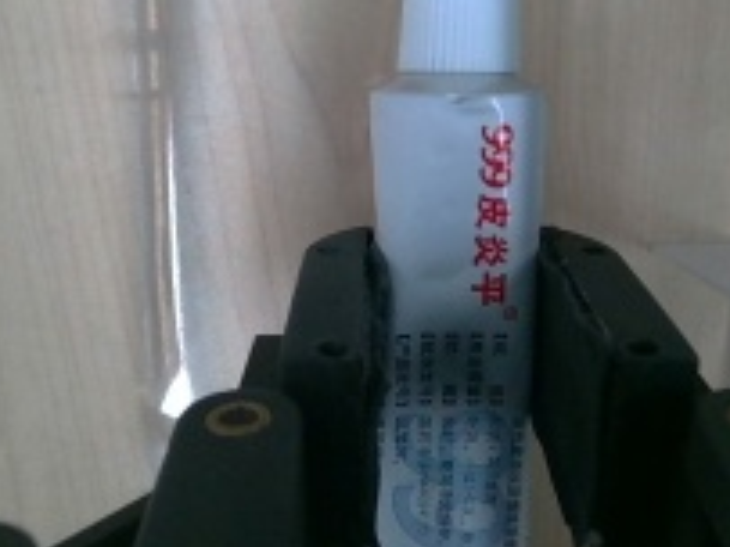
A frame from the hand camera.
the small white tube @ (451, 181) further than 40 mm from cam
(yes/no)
yes
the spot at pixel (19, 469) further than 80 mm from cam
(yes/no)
yes
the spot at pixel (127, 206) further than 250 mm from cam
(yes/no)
no
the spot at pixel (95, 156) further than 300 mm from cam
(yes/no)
no
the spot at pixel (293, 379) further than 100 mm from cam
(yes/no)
no
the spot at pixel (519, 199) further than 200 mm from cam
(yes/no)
no
